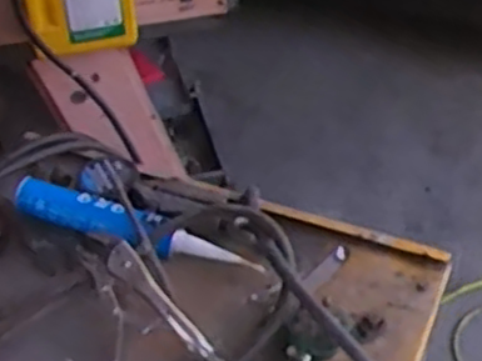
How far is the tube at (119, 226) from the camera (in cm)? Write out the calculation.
Edge pixels: (15, 191), (263, 268)
Real size ≈ 31.2 cm
Size in pixels = √((263 − 15)² + (268 − 191)²) = 260 px
Focal length ≈ 860 px
Distance = focal length × real size ÷ size in pixels = 860 × 31.2 ÷ 260 = 103.2 cm
